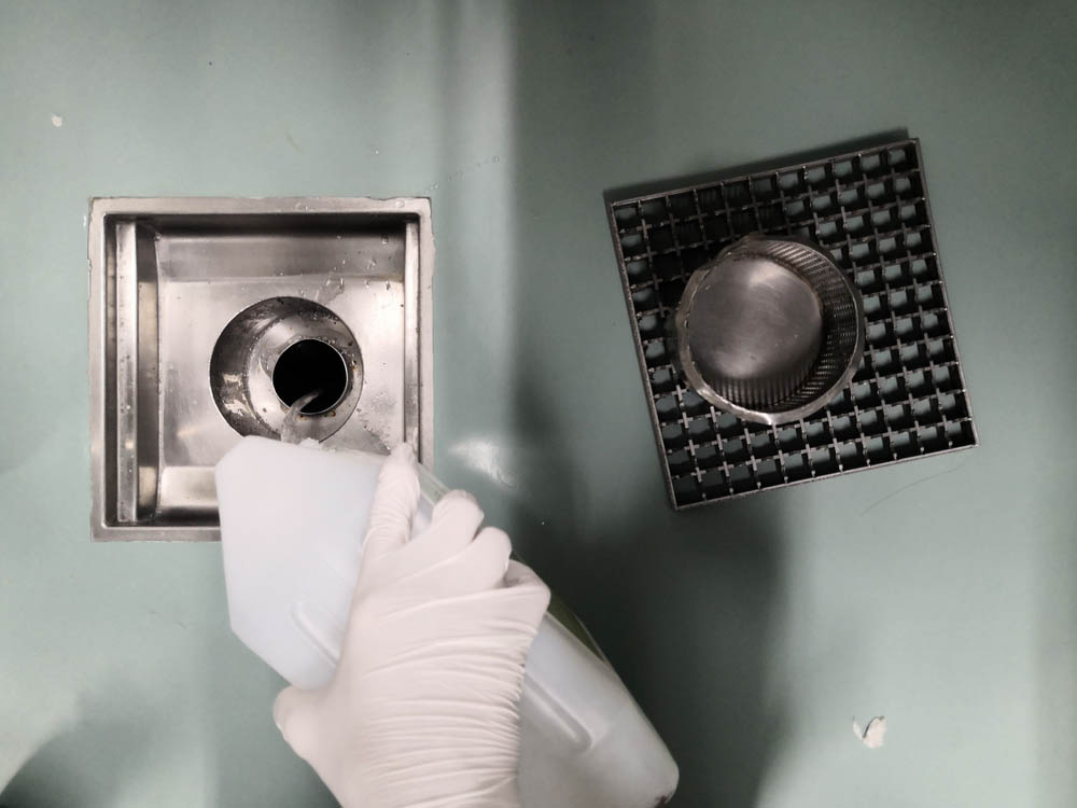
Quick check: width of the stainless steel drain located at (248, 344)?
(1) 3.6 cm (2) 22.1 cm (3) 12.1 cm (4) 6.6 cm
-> 2
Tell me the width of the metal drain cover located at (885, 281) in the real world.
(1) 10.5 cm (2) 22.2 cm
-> 2
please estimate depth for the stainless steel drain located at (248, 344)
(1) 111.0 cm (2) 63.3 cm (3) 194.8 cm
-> 2
